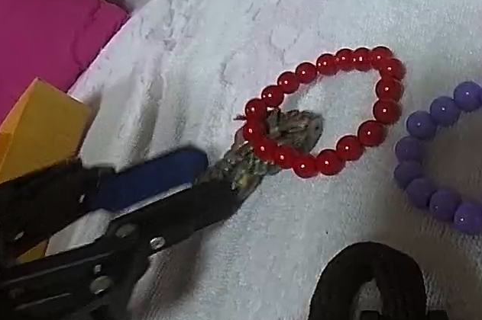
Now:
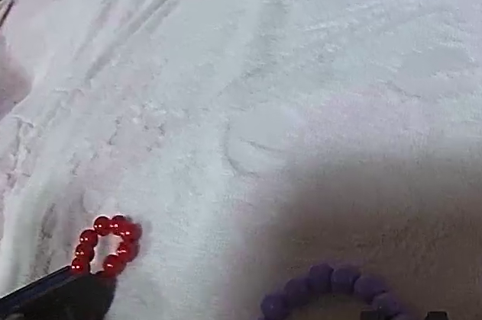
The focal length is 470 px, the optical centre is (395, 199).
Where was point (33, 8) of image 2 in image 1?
out of view
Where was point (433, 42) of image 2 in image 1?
out of view
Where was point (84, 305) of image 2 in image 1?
moved
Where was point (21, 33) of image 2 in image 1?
out of view
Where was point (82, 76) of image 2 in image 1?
out of view
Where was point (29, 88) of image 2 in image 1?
out of view
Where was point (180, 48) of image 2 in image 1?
out of view
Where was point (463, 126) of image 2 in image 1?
out of view
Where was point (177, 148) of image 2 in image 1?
out of view
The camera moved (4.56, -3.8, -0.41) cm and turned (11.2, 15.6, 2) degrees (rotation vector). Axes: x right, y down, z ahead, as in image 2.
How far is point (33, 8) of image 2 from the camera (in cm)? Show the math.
Same point in image 1: out of view, so can't triangulate
Depth by eye ~ 45.9 cm
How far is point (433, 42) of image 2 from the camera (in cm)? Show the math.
Same point in image 1: out of view, so can't triangulate
Depth by eye ~ 21.1 cm
